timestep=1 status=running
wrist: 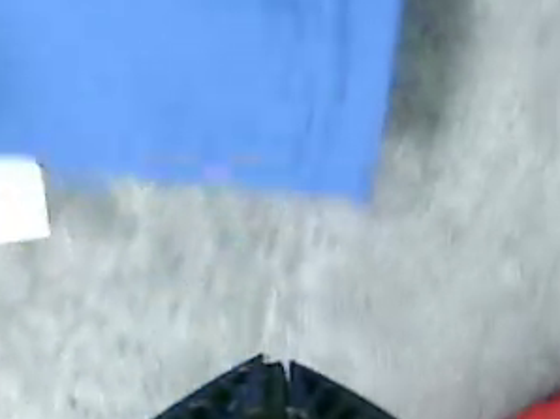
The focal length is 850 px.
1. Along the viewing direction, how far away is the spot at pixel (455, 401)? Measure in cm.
21.8
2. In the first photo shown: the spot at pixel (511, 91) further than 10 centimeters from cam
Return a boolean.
True
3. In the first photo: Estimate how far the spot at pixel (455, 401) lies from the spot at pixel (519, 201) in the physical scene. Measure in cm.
5.9
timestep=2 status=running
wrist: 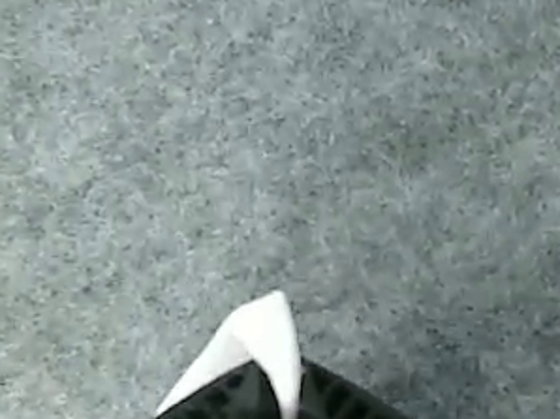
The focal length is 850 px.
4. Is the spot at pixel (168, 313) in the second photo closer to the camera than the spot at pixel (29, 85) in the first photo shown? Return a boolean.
True
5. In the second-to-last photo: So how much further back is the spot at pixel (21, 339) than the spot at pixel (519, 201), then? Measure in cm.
3.4
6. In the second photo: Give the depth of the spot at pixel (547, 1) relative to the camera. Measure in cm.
15.7
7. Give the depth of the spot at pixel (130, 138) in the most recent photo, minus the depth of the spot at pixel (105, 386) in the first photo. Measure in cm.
-5.6
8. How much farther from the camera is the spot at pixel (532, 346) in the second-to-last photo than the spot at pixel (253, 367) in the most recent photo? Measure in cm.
7.5
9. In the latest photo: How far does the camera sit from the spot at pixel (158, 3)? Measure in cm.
17.6
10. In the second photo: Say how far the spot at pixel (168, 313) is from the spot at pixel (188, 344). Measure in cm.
0.8
